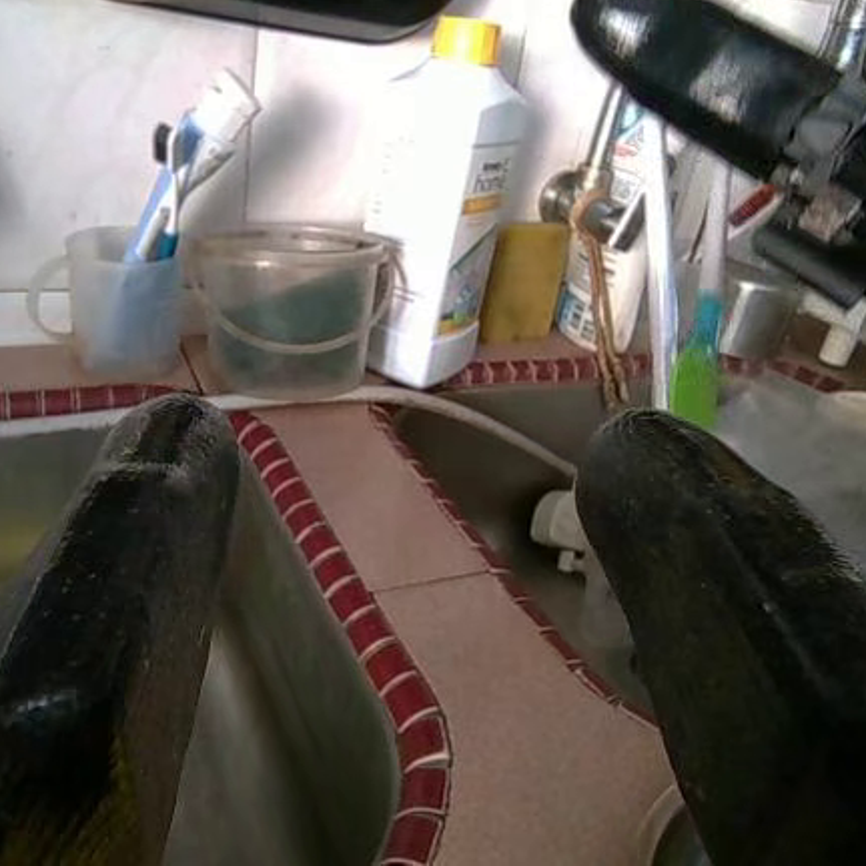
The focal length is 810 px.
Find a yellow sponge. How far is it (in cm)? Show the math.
Position in the image: (530, 265)
Endpoints: (512, 339), (538, 224)
Apparent size = √((538 - 512)² + (339 - 224)²) = 118 px
Actual size ≈ 9.1 cm
Depth = focal length · actual size / apparent size = 810 · 9.1 / 118 = 62.5 cm
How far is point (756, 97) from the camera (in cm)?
19.3
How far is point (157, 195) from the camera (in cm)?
44.5
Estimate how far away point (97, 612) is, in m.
0.061
